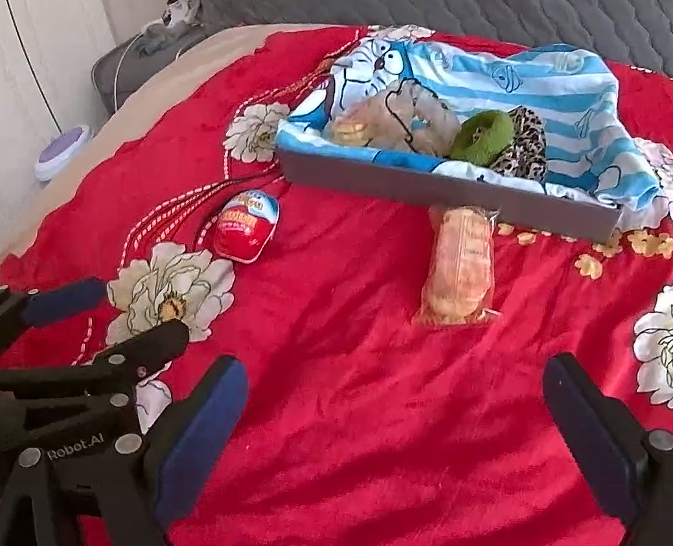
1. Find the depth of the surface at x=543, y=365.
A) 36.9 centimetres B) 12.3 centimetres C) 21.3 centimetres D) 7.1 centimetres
C
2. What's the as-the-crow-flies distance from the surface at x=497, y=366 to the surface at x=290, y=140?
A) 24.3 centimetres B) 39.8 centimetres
A
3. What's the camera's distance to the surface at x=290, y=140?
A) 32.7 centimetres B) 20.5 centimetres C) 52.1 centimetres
A
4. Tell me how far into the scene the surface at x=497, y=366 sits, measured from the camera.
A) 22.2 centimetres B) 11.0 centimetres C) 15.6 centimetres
A
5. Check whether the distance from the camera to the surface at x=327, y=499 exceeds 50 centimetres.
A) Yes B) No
B
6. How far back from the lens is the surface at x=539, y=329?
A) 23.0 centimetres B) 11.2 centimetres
A
